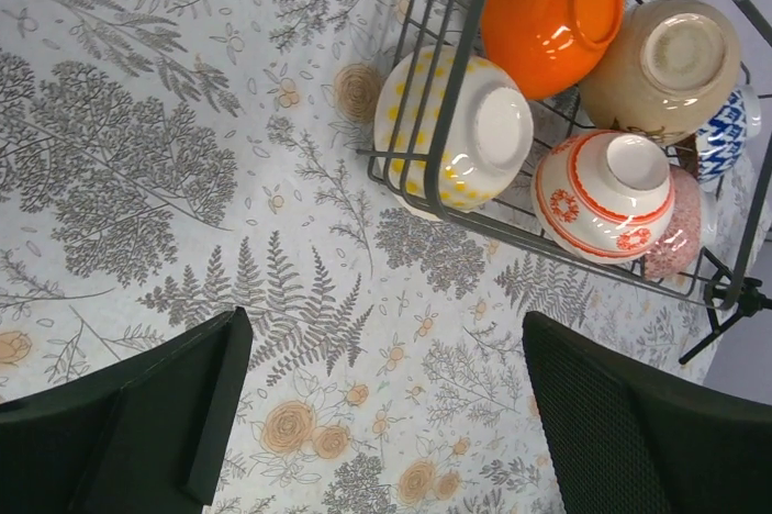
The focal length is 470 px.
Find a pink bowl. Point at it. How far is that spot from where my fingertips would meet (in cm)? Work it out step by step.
Where the fingertips would meet: at (383, 315), depth ≈ 14.9 cm
Pink bowl: at (673, 253), depth ≈ 39.9 cm
Ahead = object depth - fingertip depth = 39.9 - 14.9 = 25.0 cm
Right of the fingertips ≈ 24.4 cm
Down from the fingertips ≈ -2.1 cm
Total distance = sqrt(ahead^2 + right^2 + down^2) = sqrt(25.0^2 + 24.4^2 + (-2.1)^2) = 35.0 cm
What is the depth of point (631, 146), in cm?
34.1
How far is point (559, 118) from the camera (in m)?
0.437
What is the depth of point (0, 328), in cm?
23.3
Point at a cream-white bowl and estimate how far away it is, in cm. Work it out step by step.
Position in the image: (602, 189)
Opposite edges: (534, 197), (673, 197)
Apparent size = 673 - 534 = 139 px
True size ≈ 10.0 cm
Distance = focal length * true size / apparent size = 470 * 10.0 / 139 = 33.8 cm
